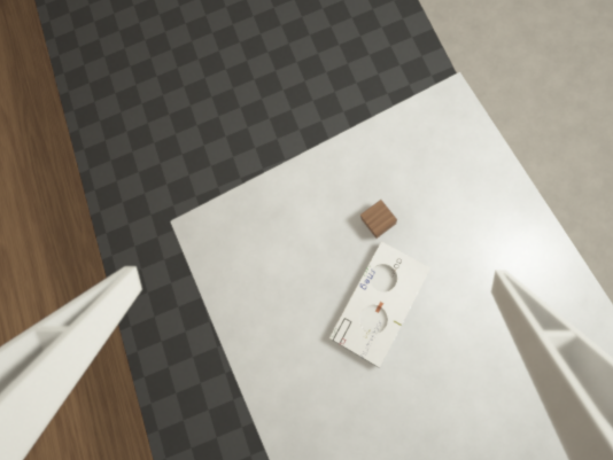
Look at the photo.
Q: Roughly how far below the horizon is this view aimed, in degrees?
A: 76 deg
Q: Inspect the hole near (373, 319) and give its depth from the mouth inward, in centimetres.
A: 0.7 cm
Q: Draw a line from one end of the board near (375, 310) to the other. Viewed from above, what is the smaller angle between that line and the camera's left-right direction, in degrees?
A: 60 deg
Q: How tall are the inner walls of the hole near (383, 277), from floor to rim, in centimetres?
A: 1.3 cm
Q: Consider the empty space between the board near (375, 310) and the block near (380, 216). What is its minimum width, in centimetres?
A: 0.7 cm
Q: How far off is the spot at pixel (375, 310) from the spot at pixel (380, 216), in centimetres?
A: 10.5 cm
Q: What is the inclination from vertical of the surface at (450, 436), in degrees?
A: 90 deg
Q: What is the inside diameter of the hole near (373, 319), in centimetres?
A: 3.1 cm
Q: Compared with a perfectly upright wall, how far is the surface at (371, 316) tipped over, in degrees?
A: 90 deg
